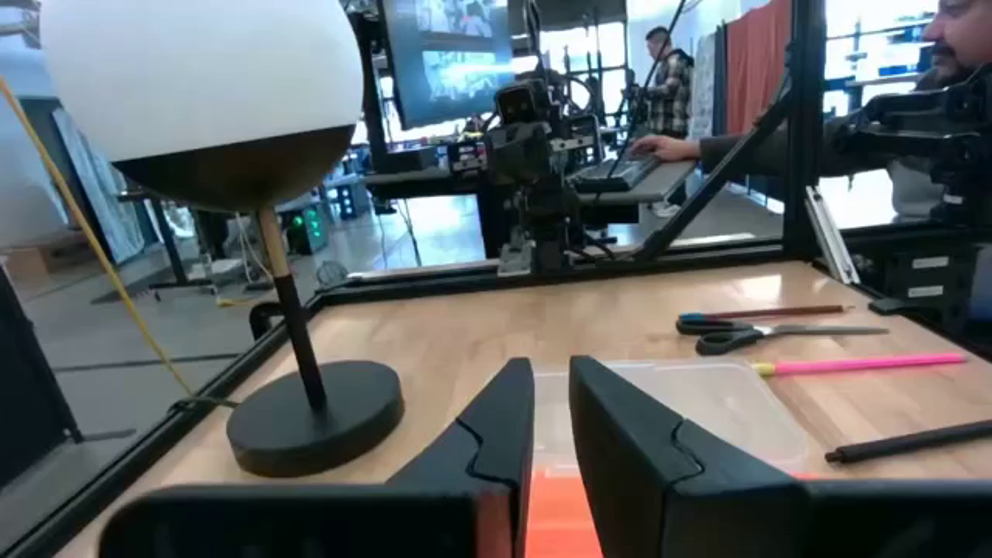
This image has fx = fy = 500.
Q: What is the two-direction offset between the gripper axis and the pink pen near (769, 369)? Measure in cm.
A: Right 23.7 cm; down 17.6 cm
